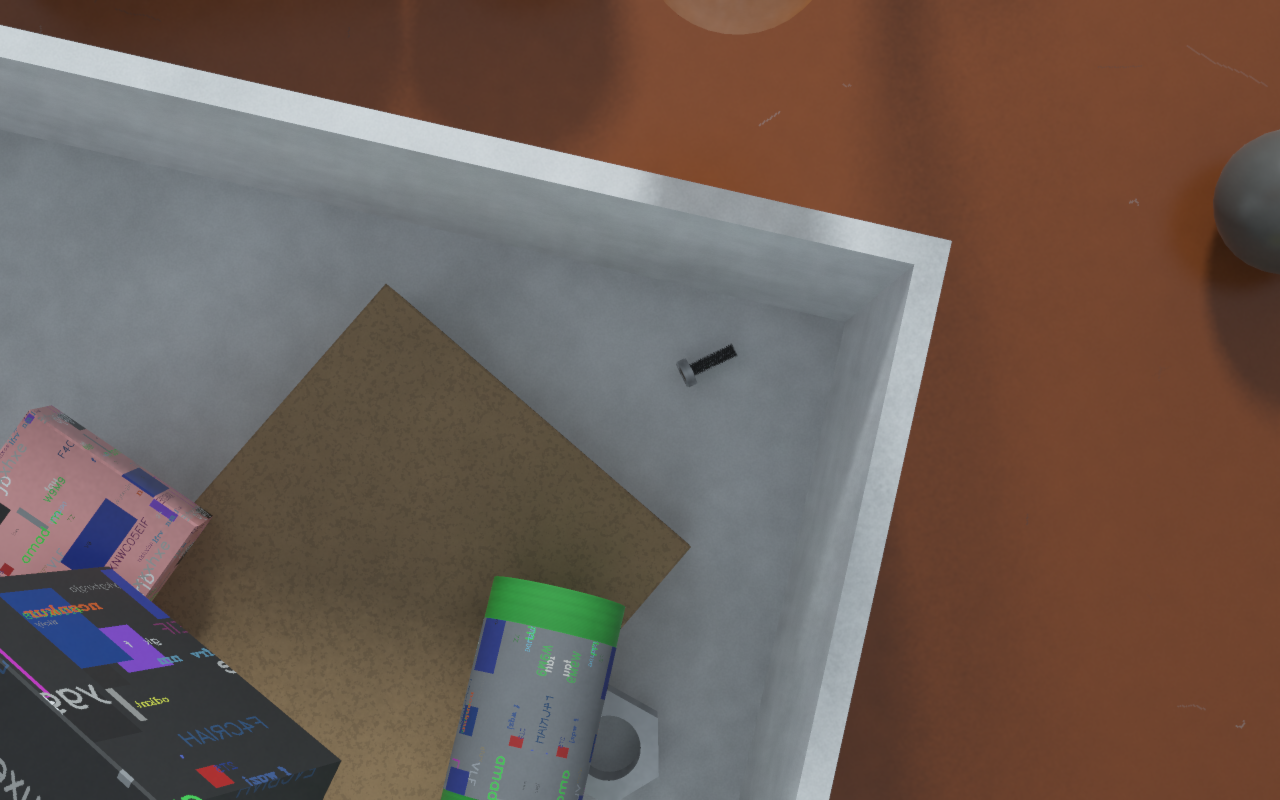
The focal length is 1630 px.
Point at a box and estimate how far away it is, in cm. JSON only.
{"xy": [397, 545], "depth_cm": 61.1}
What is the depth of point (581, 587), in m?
0.61
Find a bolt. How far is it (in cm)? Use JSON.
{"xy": [704, 364], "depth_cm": 65.1}
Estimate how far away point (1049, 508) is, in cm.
65.8
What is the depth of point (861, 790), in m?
0.65
